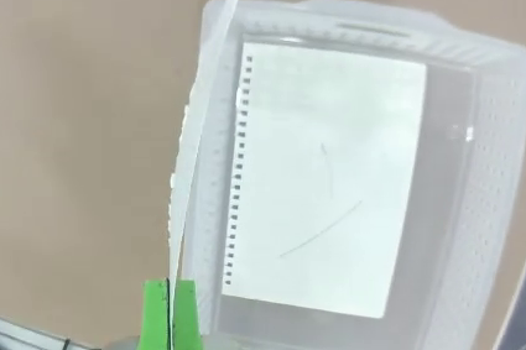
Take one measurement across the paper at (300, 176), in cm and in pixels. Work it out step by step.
True size: about 14.0 cm
Edge pixels: (232, 168), (408, 191)
Size in the image = sqrt((408 - 232)^2 + (191 - 168)^2) = 177 px
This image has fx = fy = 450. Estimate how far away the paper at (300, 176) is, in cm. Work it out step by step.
Distance = focal length * true size / size in the image = 450 * 14.0 / 177 = 35.6 cm
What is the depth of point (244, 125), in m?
0.342
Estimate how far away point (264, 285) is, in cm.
37.0
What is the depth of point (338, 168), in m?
0.334
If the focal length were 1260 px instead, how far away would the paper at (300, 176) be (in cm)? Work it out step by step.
Distance = focal length * true size / size in the image = 1260 * 14.0 / 177 = 99.7 cm
